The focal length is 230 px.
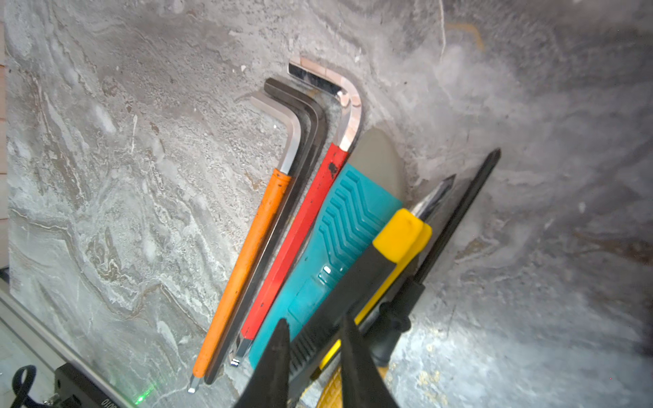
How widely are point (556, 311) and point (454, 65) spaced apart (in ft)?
0.36

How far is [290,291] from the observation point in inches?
5.03

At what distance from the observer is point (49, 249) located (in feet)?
0.84

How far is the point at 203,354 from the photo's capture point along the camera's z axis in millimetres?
163

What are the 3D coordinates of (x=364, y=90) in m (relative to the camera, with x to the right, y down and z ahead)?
(0.028, -0.053, 0.119)

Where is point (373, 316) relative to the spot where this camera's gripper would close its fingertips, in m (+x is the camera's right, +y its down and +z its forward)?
(0.033, 0.004, 0.020)

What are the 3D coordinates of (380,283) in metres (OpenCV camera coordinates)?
(0.029, 0.032, 0.094)

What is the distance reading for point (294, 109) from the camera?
12.8cm

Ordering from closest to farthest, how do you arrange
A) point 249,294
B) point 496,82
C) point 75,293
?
point 496,82 < point 249,294 < point 75,293

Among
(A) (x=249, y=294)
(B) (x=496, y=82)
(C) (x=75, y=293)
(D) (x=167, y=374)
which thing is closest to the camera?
(B) (x=496, y=82)

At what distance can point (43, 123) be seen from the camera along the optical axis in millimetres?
239

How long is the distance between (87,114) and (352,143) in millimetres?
247

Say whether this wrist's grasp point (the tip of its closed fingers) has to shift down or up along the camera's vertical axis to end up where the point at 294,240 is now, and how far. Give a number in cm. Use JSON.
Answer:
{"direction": "up", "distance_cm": 2.9}

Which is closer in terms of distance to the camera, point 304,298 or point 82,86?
point 304,298

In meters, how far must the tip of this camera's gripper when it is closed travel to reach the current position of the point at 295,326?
0.03

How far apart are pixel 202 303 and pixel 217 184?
8.7cm

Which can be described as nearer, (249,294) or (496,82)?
(496,82)

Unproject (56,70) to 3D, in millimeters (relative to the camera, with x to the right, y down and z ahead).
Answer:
(-247, -119, 221)

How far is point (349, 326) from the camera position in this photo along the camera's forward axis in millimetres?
84

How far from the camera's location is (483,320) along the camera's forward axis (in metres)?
0.11

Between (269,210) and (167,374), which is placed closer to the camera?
(269,210)

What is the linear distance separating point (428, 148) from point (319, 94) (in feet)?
0.21

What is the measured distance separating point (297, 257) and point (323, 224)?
29mm

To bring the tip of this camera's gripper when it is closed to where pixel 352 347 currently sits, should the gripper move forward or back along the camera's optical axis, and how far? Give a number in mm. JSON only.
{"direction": "back", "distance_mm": 20}

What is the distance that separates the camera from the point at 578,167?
91 millimetres

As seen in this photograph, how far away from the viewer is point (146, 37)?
0.17 m
